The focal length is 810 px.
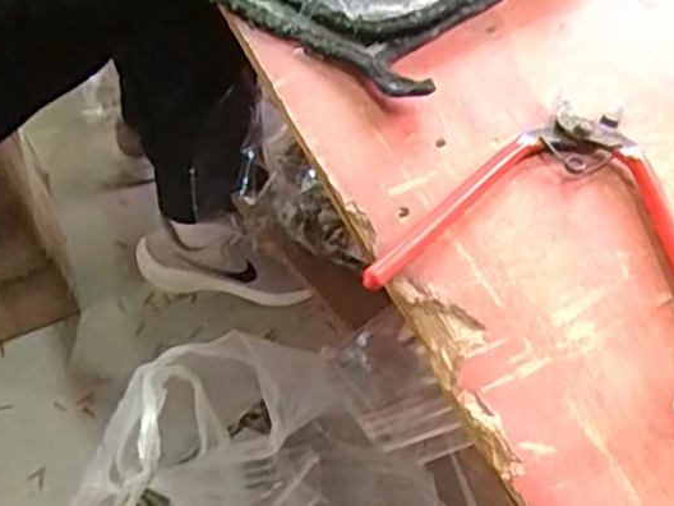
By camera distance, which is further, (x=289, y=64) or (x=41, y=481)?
(x=41, y=481)

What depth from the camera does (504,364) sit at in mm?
283

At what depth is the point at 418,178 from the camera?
353 mm

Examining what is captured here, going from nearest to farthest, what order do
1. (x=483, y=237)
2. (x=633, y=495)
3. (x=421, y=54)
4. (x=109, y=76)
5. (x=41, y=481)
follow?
1. (x=633, y=495)
2. (x=483, y=237)
3. (x=421, y=54)
4. (x=41, y=481)
5. (x=109, y=76)

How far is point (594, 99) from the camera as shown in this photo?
36.9 centimetres

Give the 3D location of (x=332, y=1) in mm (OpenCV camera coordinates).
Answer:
(-2, -136, 435)

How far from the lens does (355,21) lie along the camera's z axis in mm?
421

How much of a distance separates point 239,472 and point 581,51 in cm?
43.8

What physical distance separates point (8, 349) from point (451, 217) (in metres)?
0.864

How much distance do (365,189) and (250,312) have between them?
686 mm

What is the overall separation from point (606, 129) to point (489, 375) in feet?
0.449

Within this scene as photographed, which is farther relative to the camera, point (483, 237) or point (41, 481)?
point (41, 481)

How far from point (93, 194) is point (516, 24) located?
921 millimetres

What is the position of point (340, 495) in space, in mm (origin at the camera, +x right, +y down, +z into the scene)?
(3, 223, 742)

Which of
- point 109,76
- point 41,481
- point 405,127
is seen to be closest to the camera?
point 405,127

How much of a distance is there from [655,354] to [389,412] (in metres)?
0.307

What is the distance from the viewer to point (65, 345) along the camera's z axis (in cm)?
103.5

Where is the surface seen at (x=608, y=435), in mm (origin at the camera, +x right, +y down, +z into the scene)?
(89, 60, 261)

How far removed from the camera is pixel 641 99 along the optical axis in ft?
1.223

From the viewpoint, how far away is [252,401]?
0.826 metres

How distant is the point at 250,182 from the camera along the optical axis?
767 mm

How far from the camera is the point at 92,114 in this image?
1256mm

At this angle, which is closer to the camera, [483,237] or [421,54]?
[483,237]
